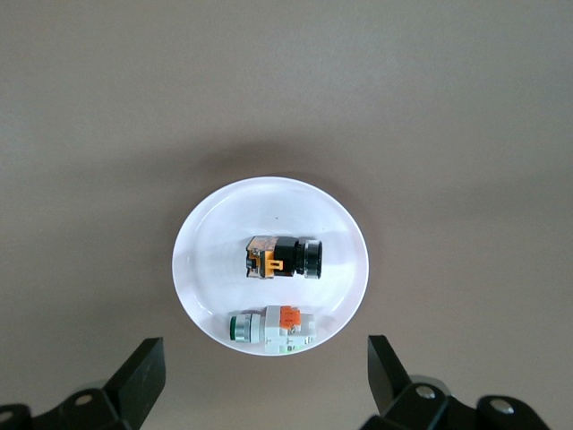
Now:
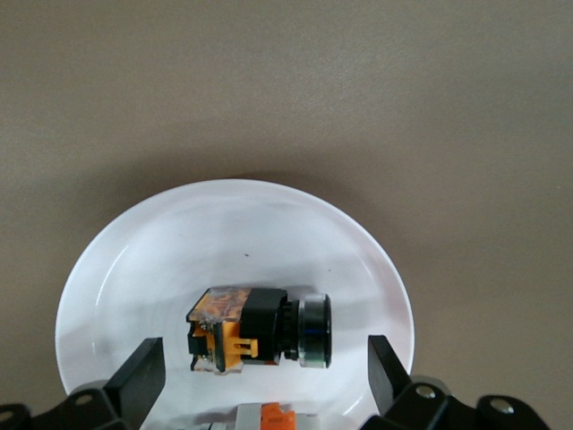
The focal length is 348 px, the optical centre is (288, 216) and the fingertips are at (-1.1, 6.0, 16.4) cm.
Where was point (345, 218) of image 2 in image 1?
[333, 200]
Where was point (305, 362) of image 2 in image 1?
[307, 275]
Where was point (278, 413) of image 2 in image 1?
[290, 310]
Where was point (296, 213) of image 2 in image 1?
[306, 196]
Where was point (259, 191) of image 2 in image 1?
[285, 183]
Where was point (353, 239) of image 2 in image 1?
[337, 212]
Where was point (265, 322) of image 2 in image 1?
[287, 252]
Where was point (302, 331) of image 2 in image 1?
[306, 259]
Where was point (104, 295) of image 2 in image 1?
[196, 236]
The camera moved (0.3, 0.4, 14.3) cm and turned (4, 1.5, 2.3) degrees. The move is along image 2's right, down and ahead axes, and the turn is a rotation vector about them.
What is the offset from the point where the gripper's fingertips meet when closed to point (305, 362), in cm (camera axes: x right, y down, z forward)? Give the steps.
In image 1: (307, 275)
Lens distortion: small
Without the rotation = (307, 275) rotated by (-4, -1.5, -2.3) degrees = (301, 300)
Shift in y = 300 - 362 = -62 px
Pixels from centre = 300 - 216 = 84 px
Depth = (focal length * move down - pixels from centre * move ahead) / shift = (348 * 0.4 - 84 * 14.3) / (-62) = (139.2 - 1201.2) / (-62) = -1062 / (-62) = 17.1 cm
Right of the camera = (x - centre x) * depth / focal length = (305 - 288) * 17.1 / 348 = 0.8 cm
Down from the camera = (y - centre y) * depth / focal length = (362 - 216) * 17.1 / 348 = 7.2 cm
From the fingertips = (right, down, depth) - fingertips = (0.8, 7.2, 17.1) - (-1.1, 6.0, 16.4) = (1.9, 1.2, 0.7) cm
Between the fingers? maybe
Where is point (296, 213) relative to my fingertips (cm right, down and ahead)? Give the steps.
In image 1: (306, 196)
Lens distortion: small
Without the rotation = (306, 196) rotated by (-4, -1.5, -2.3) degrees = (297, 220)
Shift in y = 220 - 213 = 7 px, too small to triangulate
Estimated depth ≈ 17.7 cm
Right of the camera = (x - centre x) * depth / focal length = (296 - 288) * 17.7 / 348 = 0.4 cm
Down from the camera = (y - centre y) * depth / focal length = (213 - 216) * 17.7 / 348 = -0.2 cm
From the fingertips = (right, down, depth) - fingertips = (0.4, -0.2, 17.7) - (-1.1, 6.0, 16.4) = (1.5, -6.2, 1.3) cm
Between the fingers? no
